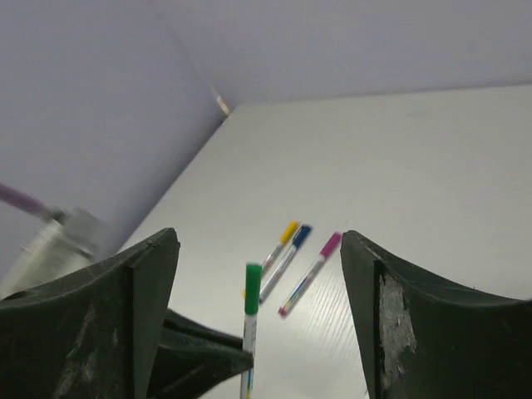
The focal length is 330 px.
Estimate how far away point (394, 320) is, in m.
0.08
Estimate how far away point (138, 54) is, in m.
0.73
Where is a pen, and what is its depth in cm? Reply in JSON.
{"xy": [327, 249], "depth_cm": 46.9}
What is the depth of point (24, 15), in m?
0.57
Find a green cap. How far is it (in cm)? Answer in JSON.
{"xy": [253, 270], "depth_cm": 23.4}
